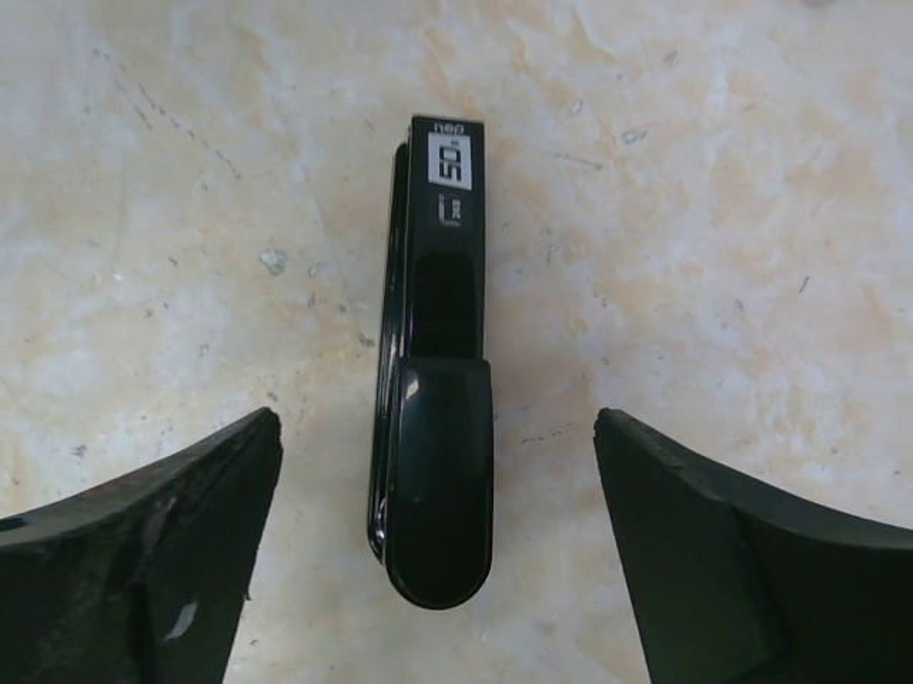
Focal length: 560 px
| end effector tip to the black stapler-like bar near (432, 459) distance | 1 cm |
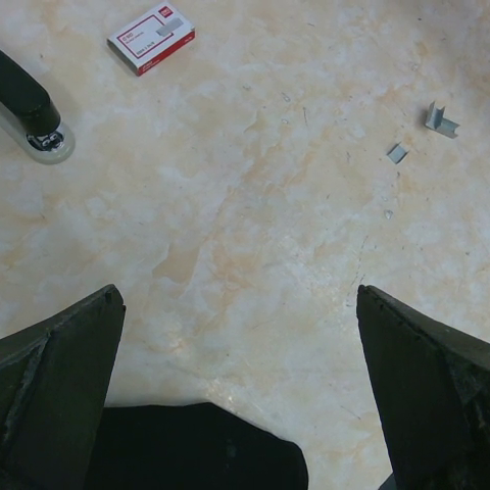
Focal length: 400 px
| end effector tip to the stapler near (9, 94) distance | 22 cm |
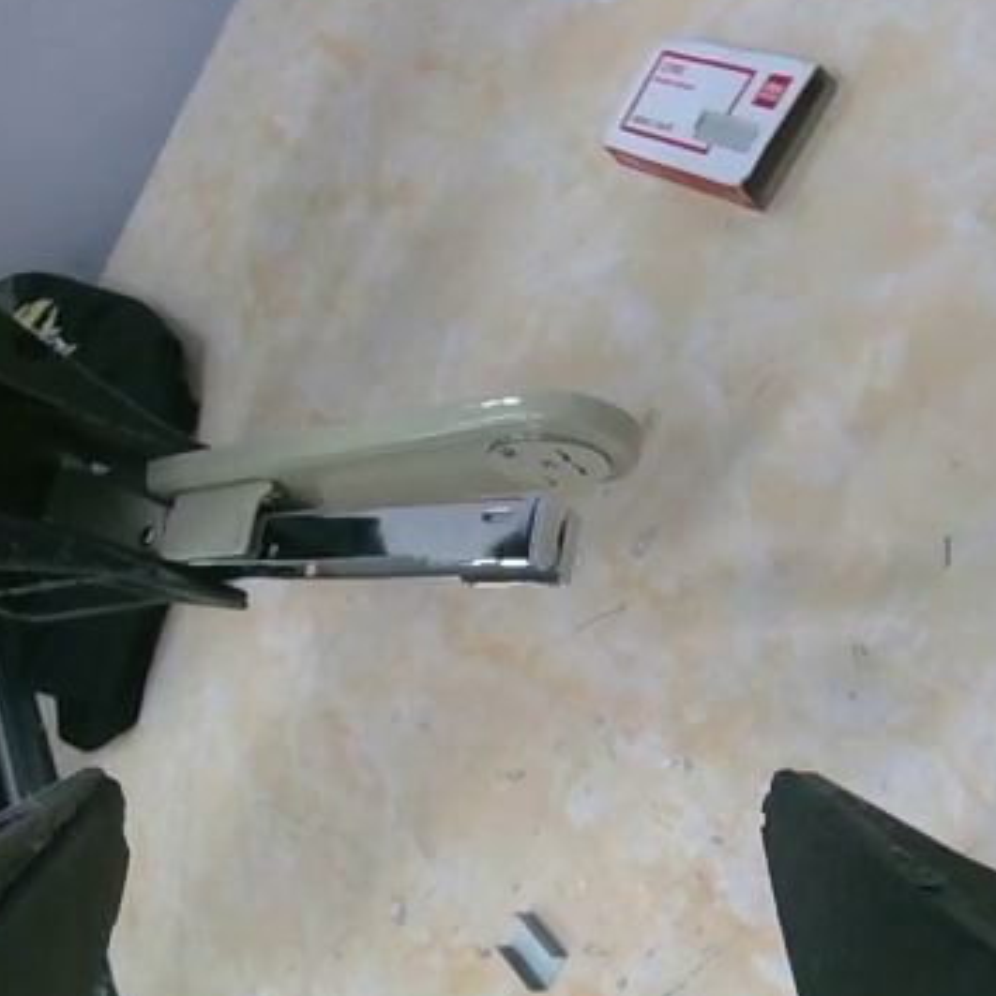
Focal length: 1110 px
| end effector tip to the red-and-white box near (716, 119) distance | 25 cm |
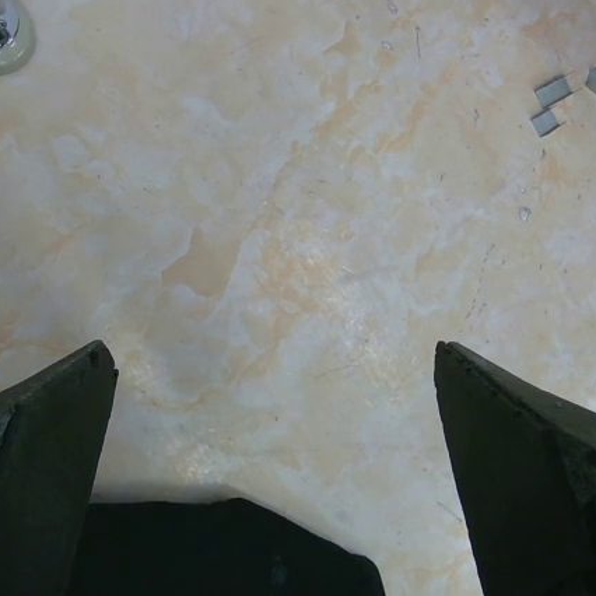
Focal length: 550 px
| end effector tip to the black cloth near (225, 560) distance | 13 cm |
